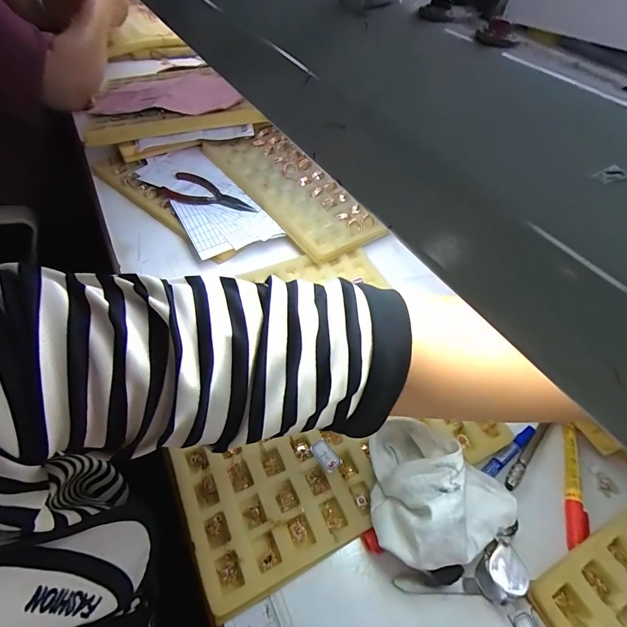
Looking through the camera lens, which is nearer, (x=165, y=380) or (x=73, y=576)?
(x=165, y=380)

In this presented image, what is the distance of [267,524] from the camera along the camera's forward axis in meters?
0.246

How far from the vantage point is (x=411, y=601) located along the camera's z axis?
0.784 ft

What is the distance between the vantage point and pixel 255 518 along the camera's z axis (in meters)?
0.256

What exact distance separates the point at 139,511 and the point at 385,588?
16.9 cm

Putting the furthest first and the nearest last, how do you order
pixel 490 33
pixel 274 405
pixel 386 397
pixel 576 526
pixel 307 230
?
pixel 307 230 → pixel 576 526 → pixel 386 397 → pixel 274 405 → pixel 490 33

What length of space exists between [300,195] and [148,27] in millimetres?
672

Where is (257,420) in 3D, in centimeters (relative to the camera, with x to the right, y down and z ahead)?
(-2.6, 5.0, 16.8)

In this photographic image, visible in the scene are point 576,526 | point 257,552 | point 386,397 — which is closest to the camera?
point 386,397

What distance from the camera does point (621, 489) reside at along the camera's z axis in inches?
11.62

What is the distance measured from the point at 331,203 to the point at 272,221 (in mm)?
76

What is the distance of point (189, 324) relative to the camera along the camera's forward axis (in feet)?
0.526

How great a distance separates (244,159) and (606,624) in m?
0.546

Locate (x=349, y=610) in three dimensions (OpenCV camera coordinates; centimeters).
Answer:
(2.3, 19.2, 23.5)

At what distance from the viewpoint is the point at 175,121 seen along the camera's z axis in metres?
0.470

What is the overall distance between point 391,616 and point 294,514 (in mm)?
86

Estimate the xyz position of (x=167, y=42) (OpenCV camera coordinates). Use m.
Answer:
(-0.300, -0.556, 0.747)

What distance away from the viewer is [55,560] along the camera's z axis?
0.183m

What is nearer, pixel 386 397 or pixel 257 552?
pixel 386 397

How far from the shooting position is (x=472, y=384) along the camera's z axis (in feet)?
0.588

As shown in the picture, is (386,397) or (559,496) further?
(559,496)

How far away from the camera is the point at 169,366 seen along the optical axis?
15.0 centimetres

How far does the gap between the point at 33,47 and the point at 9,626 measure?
70.7cm
